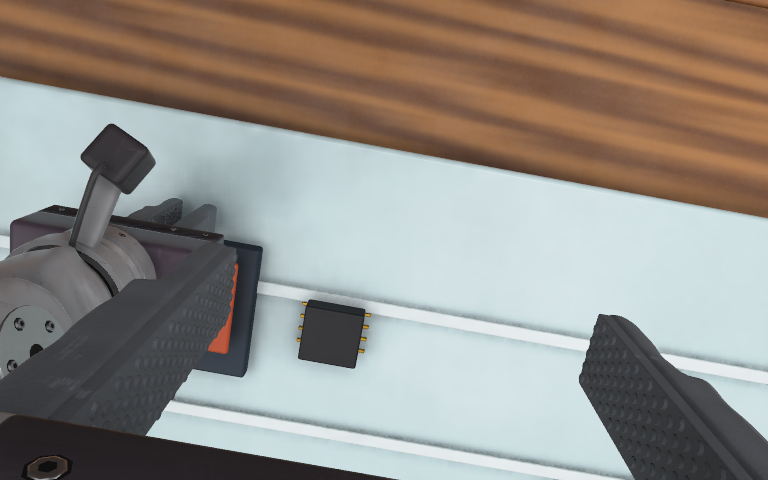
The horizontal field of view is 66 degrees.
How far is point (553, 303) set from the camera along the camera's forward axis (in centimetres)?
51.4

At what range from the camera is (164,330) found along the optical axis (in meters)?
0.125

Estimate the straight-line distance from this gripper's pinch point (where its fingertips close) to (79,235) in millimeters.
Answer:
198

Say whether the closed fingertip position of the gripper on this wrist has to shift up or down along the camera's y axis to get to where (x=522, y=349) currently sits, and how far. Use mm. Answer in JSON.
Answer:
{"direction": "down", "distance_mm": 73}

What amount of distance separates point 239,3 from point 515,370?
390mm

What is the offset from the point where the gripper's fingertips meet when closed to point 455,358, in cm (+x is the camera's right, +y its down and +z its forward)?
(5.5, 8.2, 34.7)

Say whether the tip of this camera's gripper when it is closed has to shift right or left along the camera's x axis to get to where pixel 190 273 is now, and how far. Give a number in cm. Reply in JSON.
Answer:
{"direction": "left", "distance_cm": 5.8}

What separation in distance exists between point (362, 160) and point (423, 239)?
0.274ft

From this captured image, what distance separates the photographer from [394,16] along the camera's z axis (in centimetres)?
48.3

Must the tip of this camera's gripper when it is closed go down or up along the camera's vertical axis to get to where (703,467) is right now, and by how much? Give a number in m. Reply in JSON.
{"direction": "down", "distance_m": 0.021}

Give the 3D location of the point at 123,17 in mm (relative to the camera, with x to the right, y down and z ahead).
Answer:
(-214, -182, 489)

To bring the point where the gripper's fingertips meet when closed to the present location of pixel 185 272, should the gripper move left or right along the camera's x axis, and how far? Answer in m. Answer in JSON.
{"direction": "left", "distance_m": 0.059}

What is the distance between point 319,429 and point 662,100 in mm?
413

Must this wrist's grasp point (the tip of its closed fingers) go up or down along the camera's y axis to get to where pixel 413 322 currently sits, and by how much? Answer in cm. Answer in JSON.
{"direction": "down", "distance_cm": 4.9}

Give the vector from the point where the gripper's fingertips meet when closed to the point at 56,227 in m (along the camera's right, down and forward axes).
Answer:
(-0.196, -0.031, 0.158)

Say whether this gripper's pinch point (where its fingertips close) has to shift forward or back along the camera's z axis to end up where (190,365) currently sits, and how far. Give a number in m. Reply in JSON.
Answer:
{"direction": "back", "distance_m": 0.035}

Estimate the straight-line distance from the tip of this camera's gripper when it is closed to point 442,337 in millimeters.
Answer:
350

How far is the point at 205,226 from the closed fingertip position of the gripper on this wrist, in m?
0.308

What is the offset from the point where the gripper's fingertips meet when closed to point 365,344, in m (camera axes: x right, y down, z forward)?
(-0.025, 0.069, 0.345)

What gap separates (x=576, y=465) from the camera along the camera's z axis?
0.556m
